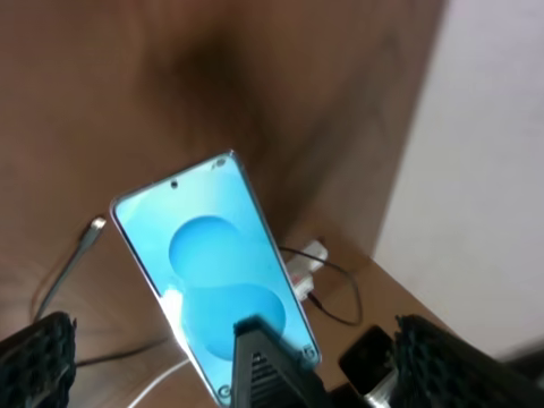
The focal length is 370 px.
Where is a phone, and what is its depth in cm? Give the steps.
Pixel: (189, 220)
Endpoints: (161, 306), (278, 255)
Apparent span = sqrt((278 - 161)^2 + (306 - 255)^2) = 128 px
Real span: about 6.7 cm
Distance from the camera = focal length * real span / apparent span = 370 * 6.7 / 128 = 19.4 cm
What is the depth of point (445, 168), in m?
0.600
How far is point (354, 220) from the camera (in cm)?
74.9
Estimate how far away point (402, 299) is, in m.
0.994
